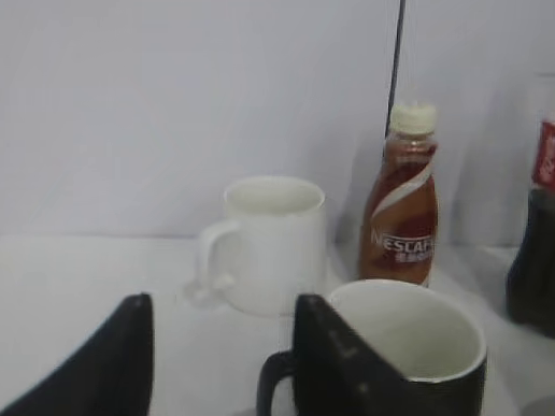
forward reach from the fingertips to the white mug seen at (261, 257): 26.6 cm.
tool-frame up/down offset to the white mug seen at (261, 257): 12.0 cm down.
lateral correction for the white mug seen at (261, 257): Right.
